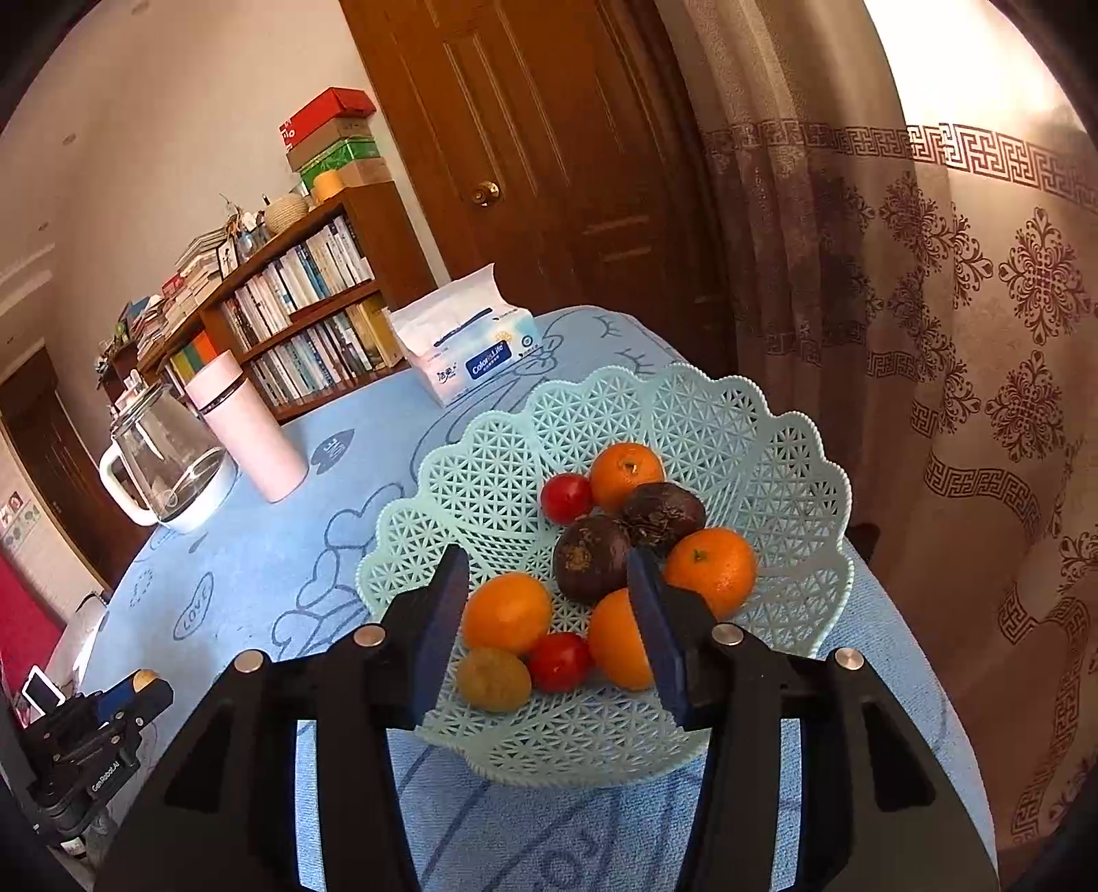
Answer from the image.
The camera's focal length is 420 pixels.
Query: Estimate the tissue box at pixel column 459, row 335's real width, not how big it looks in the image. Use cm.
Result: 12.3
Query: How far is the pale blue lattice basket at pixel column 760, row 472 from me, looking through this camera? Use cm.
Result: 18.4
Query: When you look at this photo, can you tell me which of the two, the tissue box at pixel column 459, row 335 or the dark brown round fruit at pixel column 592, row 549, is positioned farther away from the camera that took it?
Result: tissue box
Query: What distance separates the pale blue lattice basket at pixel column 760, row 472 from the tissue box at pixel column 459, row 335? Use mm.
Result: 326
